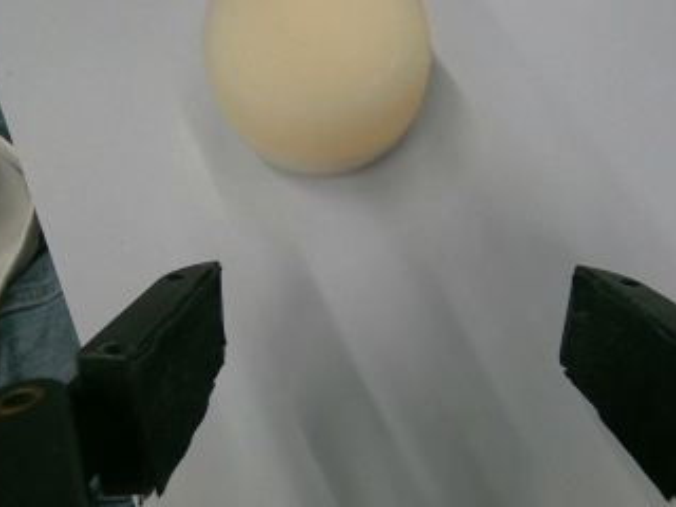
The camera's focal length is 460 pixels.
**Question:** Camera distance of the spot at pixel column 138, row 227?
**Answer:** Approximately 14.7 centimetres.

**Question:** How far does the camera sit from the ball at column 317, row 72? Don't guess: give not visible if it isn't shown.
**Answer:** Approximately 11.8 centimetres.

**Question:** Distance of the spot at pixel column 622, row 45 from the lens?
**Answer:** Approximately 15.3 centimetres.

